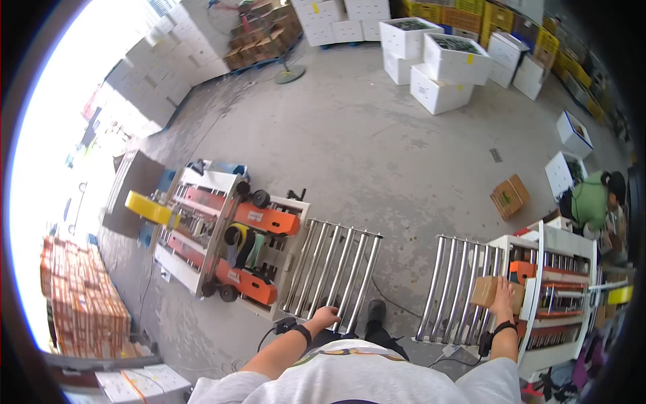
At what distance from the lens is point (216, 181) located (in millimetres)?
848

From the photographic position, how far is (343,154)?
1.556 m

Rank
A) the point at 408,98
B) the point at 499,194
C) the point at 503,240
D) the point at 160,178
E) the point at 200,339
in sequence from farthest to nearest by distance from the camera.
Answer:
the point at 160,178 > the point at 408,98 > the point at 200,339 > the point at 499,194 > the point at 503,240

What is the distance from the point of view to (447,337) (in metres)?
0.559

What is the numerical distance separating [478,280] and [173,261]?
4.181ft

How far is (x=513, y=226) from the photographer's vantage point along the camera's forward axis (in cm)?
101.3

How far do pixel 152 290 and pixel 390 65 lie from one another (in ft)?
11.574

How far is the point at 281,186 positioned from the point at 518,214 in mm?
1785

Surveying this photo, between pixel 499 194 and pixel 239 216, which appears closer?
pixel 239 216

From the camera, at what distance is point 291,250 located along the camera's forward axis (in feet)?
2.773

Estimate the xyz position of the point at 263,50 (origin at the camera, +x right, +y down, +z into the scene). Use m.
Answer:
(-0.819, -2.142, 1.984)

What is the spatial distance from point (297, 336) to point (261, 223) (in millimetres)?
514

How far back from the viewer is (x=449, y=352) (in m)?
0.905

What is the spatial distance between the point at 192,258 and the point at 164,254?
0.532ft

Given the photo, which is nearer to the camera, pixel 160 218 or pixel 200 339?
pixel 160 218

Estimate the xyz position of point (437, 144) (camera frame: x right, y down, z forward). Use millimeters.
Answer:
(859, -539, 1362)

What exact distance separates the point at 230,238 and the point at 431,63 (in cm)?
178.3

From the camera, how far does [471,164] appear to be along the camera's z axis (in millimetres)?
1264

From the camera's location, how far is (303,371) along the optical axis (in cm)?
20.2

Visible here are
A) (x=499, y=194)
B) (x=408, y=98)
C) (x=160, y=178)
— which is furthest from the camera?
(x=160, y=178)

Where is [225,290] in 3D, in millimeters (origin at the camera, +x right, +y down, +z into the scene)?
(-403, 303, 725)

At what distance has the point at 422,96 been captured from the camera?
1458 mm

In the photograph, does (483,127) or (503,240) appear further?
(483,127)
